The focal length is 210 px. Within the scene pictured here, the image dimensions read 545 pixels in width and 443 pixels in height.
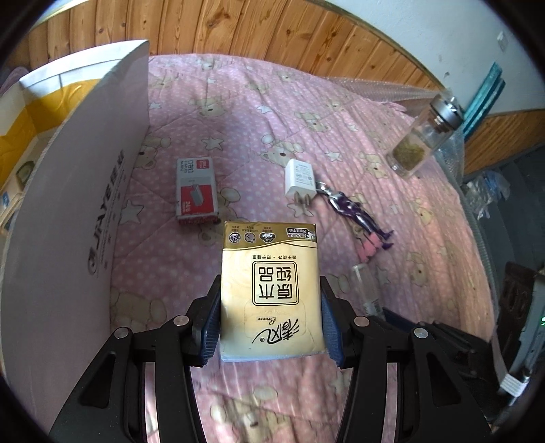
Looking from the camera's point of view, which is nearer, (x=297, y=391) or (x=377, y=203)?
(x=297, y=391)

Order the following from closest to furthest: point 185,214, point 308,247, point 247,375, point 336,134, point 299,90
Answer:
point 308,247
point 247,375
point 185,214
point 336,134
point 299,90

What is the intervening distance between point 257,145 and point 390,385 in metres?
0.333

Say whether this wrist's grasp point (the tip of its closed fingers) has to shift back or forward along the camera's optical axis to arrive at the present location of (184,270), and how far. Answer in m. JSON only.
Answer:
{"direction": "forward", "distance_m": 0.030}

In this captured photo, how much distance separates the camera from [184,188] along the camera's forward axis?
177 mm

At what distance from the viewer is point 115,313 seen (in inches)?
4.86

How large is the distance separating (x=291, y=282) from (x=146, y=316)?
119 mm

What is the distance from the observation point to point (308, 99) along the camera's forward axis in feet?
1.214

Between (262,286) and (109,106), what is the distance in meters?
0.155

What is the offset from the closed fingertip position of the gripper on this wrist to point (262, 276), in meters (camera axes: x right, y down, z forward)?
(-0.003, -0.010, -0.029)

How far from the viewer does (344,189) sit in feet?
0.870

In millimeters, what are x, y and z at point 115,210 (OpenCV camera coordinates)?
(-132, -14, 145)

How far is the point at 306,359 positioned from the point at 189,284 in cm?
11.8

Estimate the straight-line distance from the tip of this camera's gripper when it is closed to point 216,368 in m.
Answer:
0.085

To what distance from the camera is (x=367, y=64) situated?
1.399ft

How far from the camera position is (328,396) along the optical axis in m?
0.139

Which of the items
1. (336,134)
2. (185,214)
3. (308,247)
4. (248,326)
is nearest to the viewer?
(248,326)

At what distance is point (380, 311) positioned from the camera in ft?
0.508

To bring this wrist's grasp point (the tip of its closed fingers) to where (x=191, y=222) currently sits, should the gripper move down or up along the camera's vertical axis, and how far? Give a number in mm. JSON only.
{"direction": "up", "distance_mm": 38}

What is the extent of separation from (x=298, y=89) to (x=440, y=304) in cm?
48.7

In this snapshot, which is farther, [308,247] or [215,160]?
[215,160]

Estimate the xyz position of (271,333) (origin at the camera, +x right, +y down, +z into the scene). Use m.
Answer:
(0.001, 0.051, 0.091)

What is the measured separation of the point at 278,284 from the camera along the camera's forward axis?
101mm

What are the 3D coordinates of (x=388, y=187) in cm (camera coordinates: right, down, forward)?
(19.6, -6.3, 30.5)

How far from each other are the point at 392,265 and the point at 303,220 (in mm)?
134

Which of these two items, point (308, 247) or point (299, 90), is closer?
point (308, 247)

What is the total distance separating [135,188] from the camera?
17.8 centimetres
